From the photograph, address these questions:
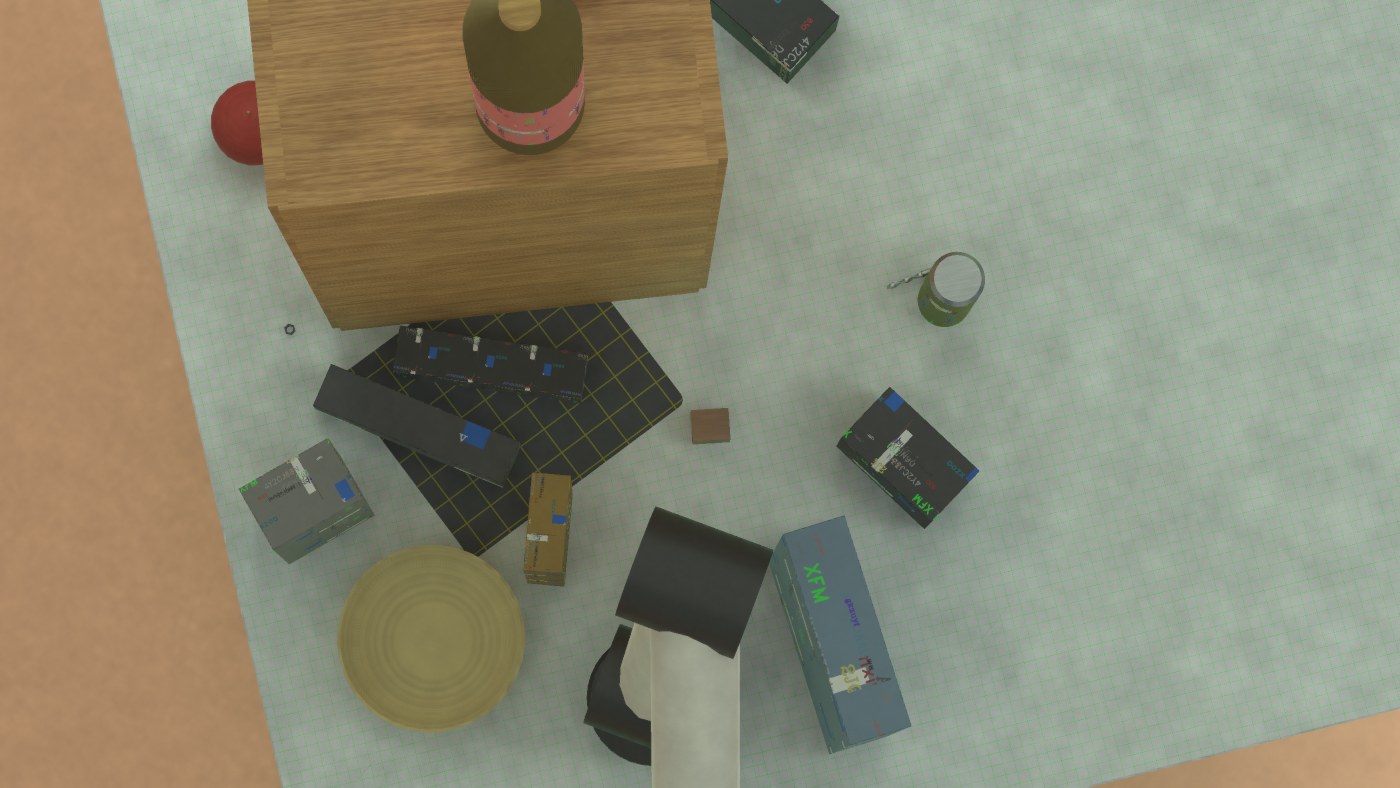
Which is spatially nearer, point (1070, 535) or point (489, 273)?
point (489, 273)

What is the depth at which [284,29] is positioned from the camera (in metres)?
2.712

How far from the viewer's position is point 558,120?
2.610m

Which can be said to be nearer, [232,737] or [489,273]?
[489,273]

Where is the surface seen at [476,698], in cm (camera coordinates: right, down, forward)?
(-21.5, 29.3, 325.5)

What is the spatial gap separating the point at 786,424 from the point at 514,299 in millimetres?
297

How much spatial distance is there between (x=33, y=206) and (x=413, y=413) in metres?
1.166

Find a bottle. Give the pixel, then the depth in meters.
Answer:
(526, 71), 2.456 meters

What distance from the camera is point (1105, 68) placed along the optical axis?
337.3 cm

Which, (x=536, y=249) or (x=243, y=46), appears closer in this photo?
(x=536, y=249)

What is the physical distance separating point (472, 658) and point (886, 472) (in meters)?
0.439

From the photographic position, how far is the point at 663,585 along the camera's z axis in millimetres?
2804

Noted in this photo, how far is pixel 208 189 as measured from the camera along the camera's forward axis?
333.4cm

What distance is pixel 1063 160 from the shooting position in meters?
3.360

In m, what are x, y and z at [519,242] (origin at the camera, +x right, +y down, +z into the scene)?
(-0.158, -0.132, 2.953)

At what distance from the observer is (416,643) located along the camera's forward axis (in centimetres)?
327.5

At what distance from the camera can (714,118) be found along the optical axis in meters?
2.711

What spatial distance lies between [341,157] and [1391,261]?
3.851ft
